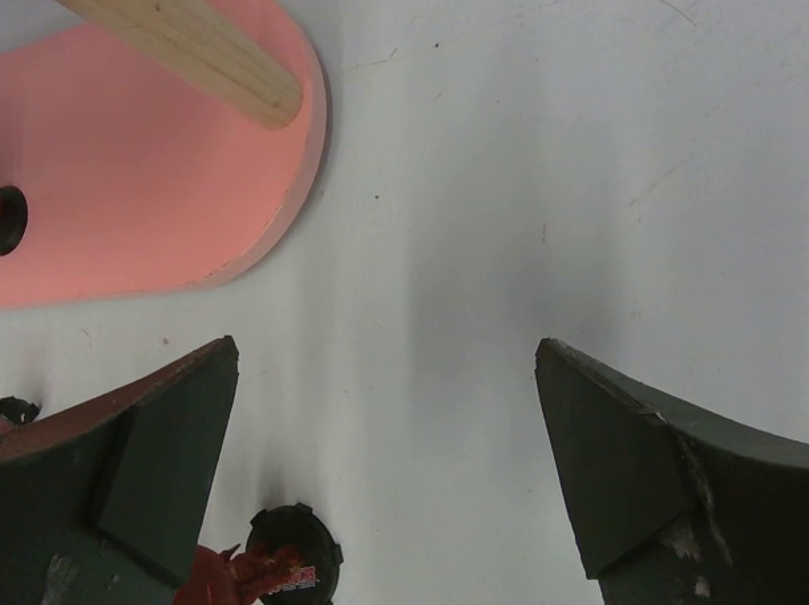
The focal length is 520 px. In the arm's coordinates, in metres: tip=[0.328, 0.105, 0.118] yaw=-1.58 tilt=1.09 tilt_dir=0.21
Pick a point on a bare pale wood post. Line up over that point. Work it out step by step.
Bare pale wood post: at (146, 7)
Where the gripper would land: (477, 357)
Error right in the image ≈ -0.074 m
Error up in the image ≈ 0.115 m
Image right, in the arm's axes = (cos(yaw), sin(yaw)) = (cos(-1.58), sin(-1.58)) = (-0.009, -1.000)
Image up, in the arm's axes = (-sin(yaw), cos(yaw)) = (1.000, -0.009)
Move = error right × image right + error up × image up = -0.074 × (-0.009, -1.000) + 0.115 × (1.000, -0.009) = (0.116, 0.073) m
Target = tip + move = (0.328, 0.105) + (0.116, 0.073) = (0.444, 0.178) m
Length of the move = √(0.116² + 0.073²) = 0.137 m
Already lined up (within 0.02 m)? 0.137 ≥ 0.02, so no
